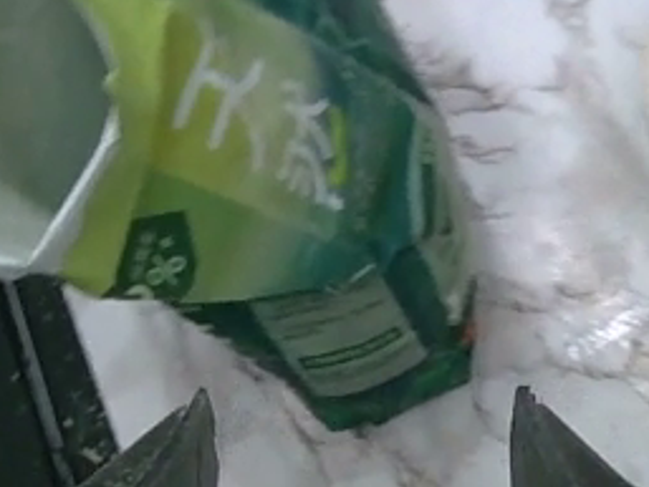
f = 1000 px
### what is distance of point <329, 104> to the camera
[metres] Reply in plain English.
In this image, the depth of point <329, 104> is roughly 0.27 m.

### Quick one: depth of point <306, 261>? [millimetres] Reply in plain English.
Point <306, 261> is at a depth of 273 mm.

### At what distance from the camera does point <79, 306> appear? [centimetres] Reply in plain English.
Measured from the camera, point <79, 306> is 49 cm away.

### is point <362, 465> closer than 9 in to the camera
No.

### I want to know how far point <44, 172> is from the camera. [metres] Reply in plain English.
Point <44, 172> is at a depth of 0.23 m.

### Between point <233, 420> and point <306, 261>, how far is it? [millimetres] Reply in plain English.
The straight-line distance between point <306, 261> and point <233, 420> is 174 mm.

